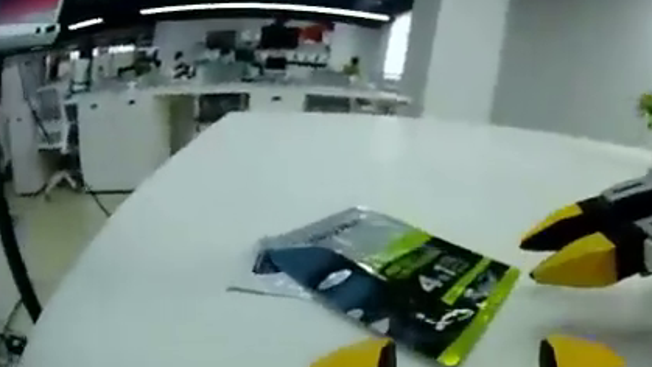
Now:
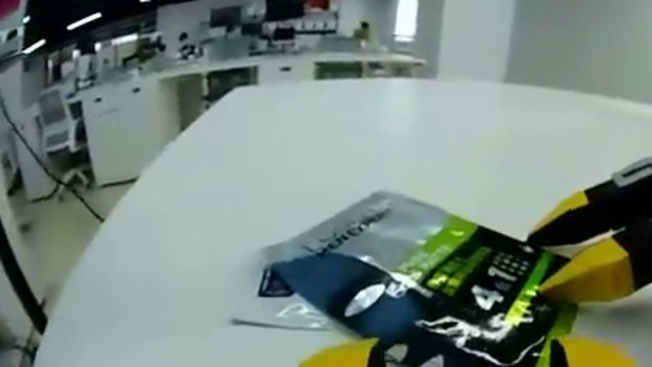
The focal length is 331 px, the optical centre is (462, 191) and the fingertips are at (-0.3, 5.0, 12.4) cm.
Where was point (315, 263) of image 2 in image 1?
[299, 252]
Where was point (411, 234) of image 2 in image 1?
[379, 238]
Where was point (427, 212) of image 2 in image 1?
[393, 224]
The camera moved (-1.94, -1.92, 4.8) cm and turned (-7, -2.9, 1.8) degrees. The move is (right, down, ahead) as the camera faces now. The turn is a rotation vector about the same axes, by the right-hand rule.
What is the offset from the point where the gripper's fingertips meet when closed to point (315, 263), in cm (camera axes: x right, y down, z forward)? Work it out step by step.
Match in image 1: (299, 252)
Lens distortion: large, but it mostly cancels out here
With the camera's turn undone = (299, 252) rotated by (7, 2.9, -1.8) degrees = (323, 215)
Disparity in y = 215 - 263 = -48 px
Pixels from centre = 215 - 191 = 24 px
Depth = (focal length * move down - pixels from centre * move ahead) / disparity = (331 * (-1.92) - 24 * 4.8) / (-48) = (-635.52 - 115.2) / (-48) = -750.72 / (-48) = 15.6 cm
Right of the camera ≈ -7.6 cm
Down from the camera ≈ 3.7 cm
From the fingertips = (right, down, depth) - fingertips = (-7.6, 3.7, 15.6) - (-0.3, 5.0, 12.4) = (-7.3, -1.3, 3.2) cm
If I closed now, would that point be between the fingertips? no
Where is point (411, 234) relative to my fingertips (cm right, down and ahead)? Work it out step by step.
Match in image 1: (379, 238)
Lens distortion: small
With the camera's turn undone = (379, 238) rotated by (7, 2.9, -1.8) degrees = (398, 199)
Disparity in y = 199 - 234 = -35 px
Pixels from centre = 199 - 191 = 8 px
Depth = (focal length * move down - pixels from centre * move ahead) / disparity = (331 * (-1.92) - 8 * 4.8) / (-35) = (-635.52 - 38.4) / (-35) = -673.92 / (-35) = 19.3 cm
Right of the camera = (x - centre x) * depth / focal length = (411 - 462) * 19.3 / 331 = -3.0 cm
Down from the camera = (y - centre y) * depth / focal length = (234 - 191) * 19.3 / 331 = 2.5 cm
From the fingertips = (right, down, depth) - fingertips = (-3.0, 2.5, 19.3) - (-0.3, 5.0, 12.4) = (-2.7, -2.5, 6.9) cm
If I closed now, would that point be between the fingertips? no
